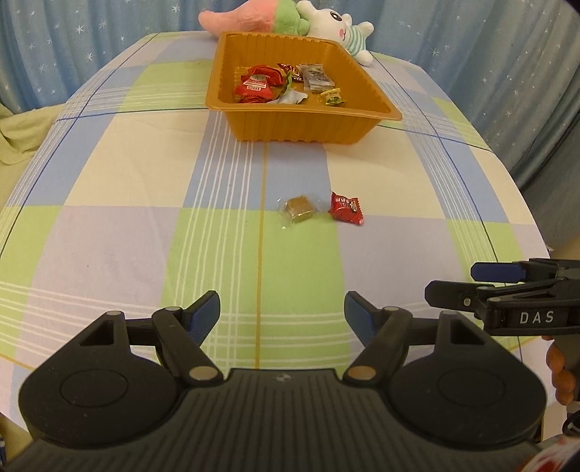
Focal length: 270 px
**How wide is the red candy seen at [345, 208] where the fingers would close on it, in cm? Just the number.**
2.2

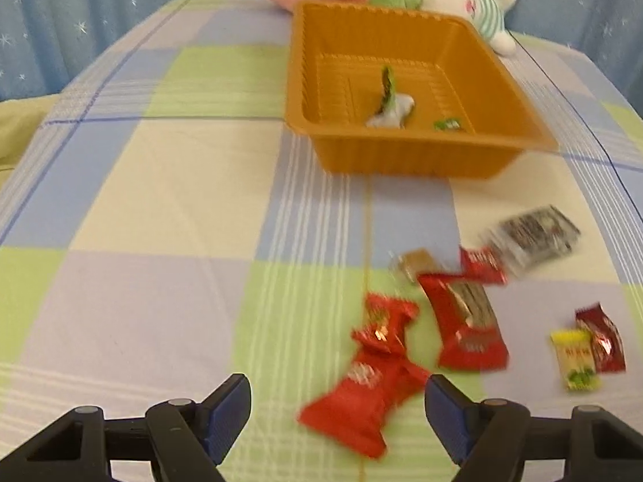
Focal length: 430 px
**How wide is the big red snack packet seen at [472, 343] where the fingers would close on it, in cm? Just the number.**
3.5

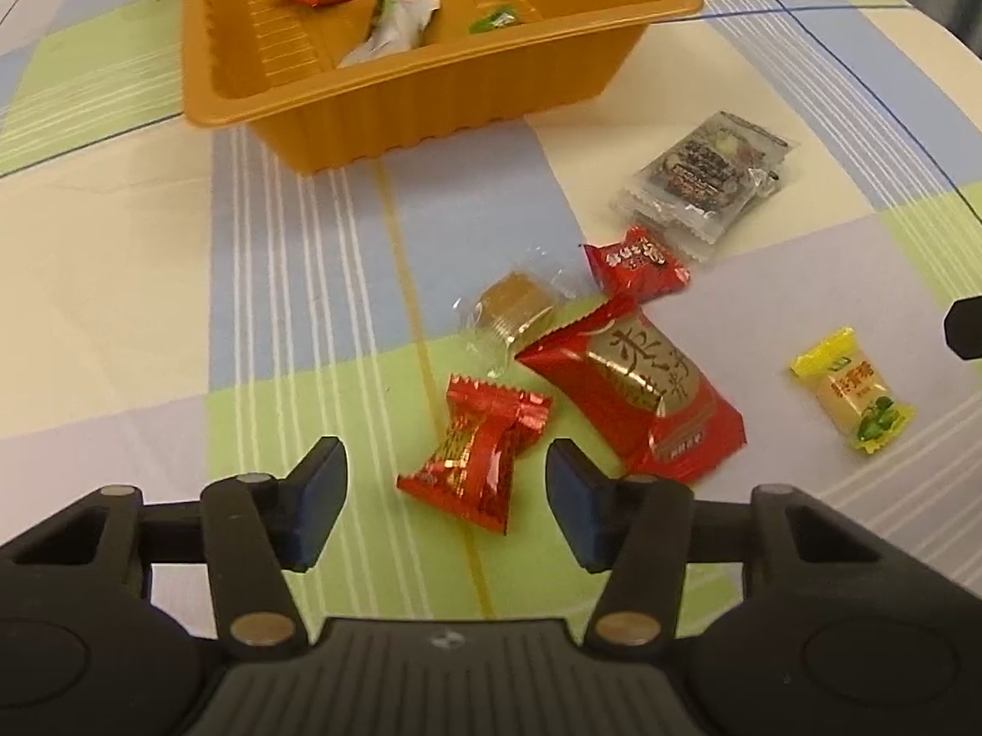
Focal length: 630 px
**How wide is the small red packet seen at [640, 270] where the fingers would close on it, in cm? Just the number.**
2.4

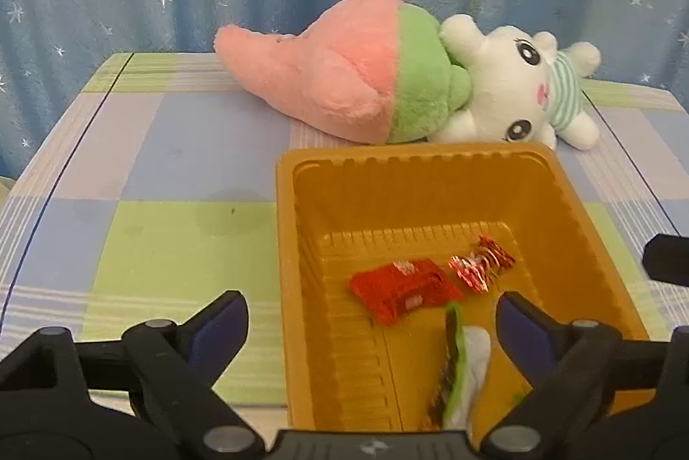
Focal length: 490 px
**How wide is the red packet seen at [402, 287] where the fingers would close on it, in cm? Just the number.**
3.5

